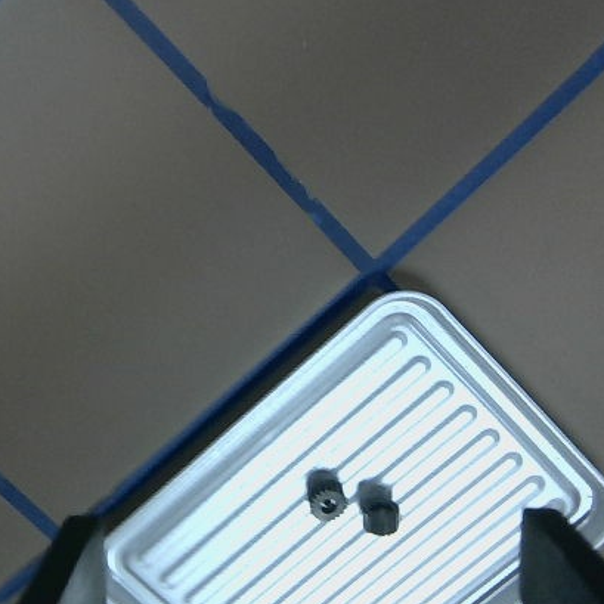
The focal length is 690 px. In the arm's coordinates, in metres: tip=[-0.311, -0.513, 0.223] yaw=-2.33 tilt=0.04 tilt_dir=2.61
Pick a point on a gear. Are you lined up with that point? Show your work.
Gear: at (325, 492)
Where the gripper would land: (275, 325)
Error right in the image ≈ 0.026 m
Error up in the image ≈ -0.096 m
Image right, in the arm's axes = (cos(yaw), sin(yaw)) = (cos(-2.33), sin(-2.33)) = (-0.688, -0.725)
Image up, in the arm's axes = (-sin(yaw), cos(yaw)) = (0.725, -0.688)
Move = error right × image right + error up × image up = 0.026 × (-0.688, -0.725) + (-0.096) × (0.725, -0.688) = (-0.087, 0.047) m
New position = tip + move = (-0.311, -0.513) + (-0.087, 0.047) = (-0.398, -0.466) m
Distance to move = √((-0.087)² + 0.047²) = 0.099 m
Lined up (within 0.02 m)? 0.099 ≥ 0.02, so no
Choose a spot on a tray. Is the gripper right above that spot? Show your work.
Tray: at (415, 371)
Where the gripper would land: (275, 325)
Error right in the image ≈ 0.077 m
Error up in the image ≈ -0.027 m
Image right, in the arm's axes = (cos(yaw), sin(yaw)) = (cos(-2.33), sin(-2.33)) = (-0.688, -0.725)
Image up, in the arm's axes = (-sin(yaw), cos(yaw)) = (0.725, -0.688)
Move = error right × image right + error up × image up = 0.077 × (-0.688, -0.725) + (-0.027) × (0.725, -0.688) = (-0.073, -0.037) m
New position = tip + move = (-0.311, -0.513) + (-0.073, -0.037) = (-0.384, -0.550) m
Distance to move = √((-0.073)² + (-0.037)²) = 0.082 m
Lined up (within 0.02 m)? 0.082 ≥ 0.02, so no
